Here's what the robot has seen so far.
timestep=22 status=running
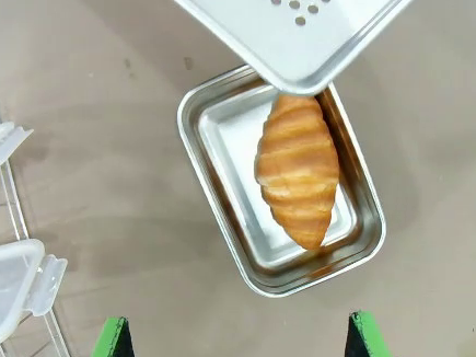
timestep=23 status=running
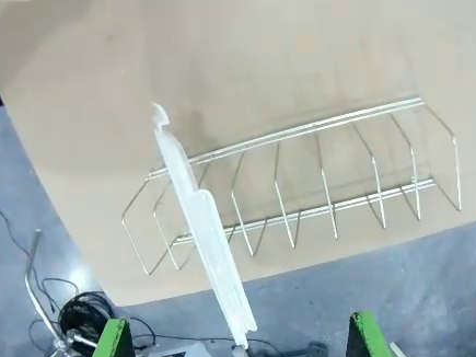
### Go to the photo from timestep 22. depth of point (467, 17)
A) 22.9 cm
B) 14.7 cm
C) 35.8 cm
C) 35.8 cm

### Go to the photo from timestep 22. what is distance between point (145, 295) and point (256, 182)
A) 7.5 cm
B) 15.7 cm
B) 15.7 cm

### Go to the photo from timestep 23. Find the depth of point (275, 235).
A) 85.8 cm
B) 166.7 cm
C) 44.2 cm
C) 44.2 cm

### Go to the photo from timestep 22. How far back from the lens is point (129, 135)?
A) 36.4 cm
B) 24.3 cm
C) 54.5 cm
A) 36.4 cm

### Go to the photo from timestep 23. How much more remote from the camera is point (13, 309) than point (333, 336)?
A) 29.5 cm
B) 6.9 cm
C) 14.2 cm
A) 29.5 cm

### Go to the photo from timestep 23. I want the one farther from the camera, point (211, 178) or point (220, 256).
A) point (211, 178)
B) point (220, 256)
A) point (211, 178)

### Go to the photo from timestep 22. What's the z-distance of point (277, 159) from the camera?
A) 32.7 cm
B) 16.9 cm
A) 32.7 cm

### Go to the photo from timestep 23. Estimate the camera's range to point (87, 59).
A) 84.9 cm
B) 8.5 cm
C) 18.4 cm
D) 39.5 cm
D) 39.5 cm

